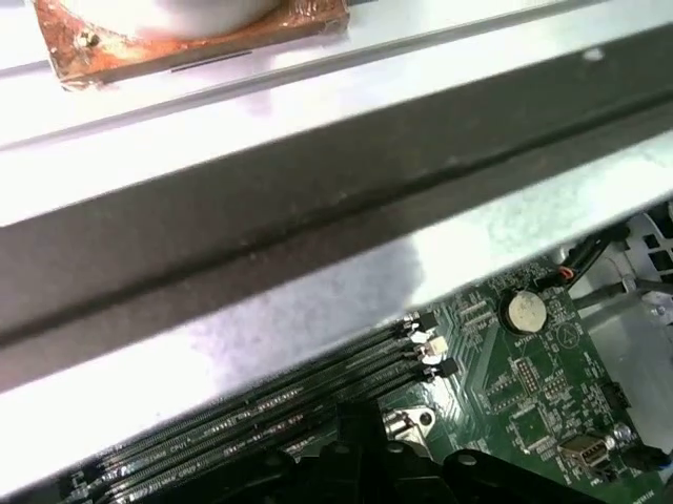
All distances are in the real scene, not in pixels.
(1) Please give distance of the spot at (242, 113) from the spot at (244, 415).
Solution: 15.0 cm
(2) Please give distance of the spot at (216, 446) from the spot at (107, 363).
Solution: 15.3 cm
(3) Please give distance of the spot at (182, 81) from the spot at (36, 130).
Solution: 7.4 cm
(4) hey which is further back, the spot at (107, 363) or the spot at (216, 446)
Solution: the spot at (216, 446)
(5) What's the range from the camera to the spot at (242, 113)?
Solution: 22.1 cm
(6) Camera distance of the spot at (241, 434)?
Solution: 16.7 cm
